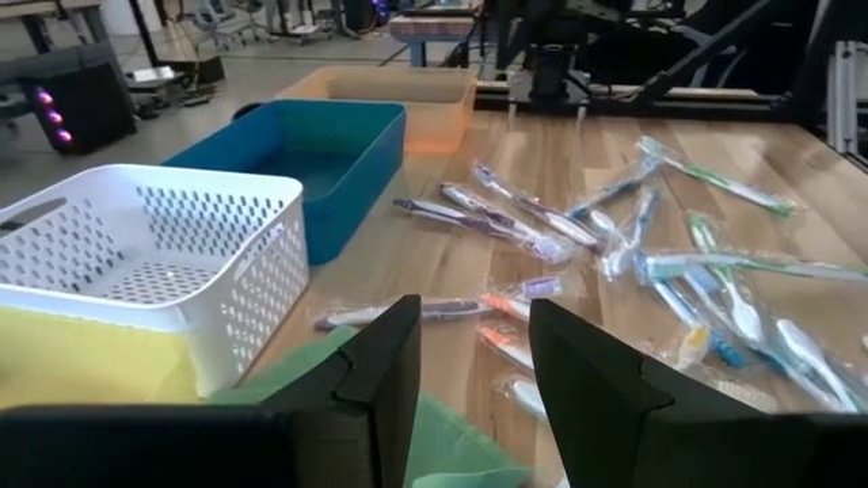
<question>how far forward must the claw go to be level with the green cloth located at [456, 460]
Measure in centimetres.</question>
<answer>Approx. 8.6 cm</answer>
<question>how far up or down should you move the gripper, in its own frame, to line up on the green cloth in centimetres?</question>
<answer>Down: 13.3 cm</answer>
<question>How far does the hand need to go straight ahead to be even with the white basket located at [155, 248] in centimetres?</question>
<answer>Approx. 27.1 cm</answer>
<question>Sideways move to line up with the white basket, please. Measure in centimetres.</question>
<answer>Left: 26.5 cm</answer>
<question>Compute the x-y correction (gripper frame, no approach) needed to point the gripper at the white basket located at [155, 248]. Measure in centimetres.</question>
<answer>Left: 26.5 cm, then down: 7.9 cm</answer>
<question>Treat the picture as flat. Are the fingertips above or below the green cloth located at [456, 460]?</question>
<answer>Above</answer>
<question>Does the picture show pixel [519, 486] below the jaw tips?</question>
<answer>Yes</answer>
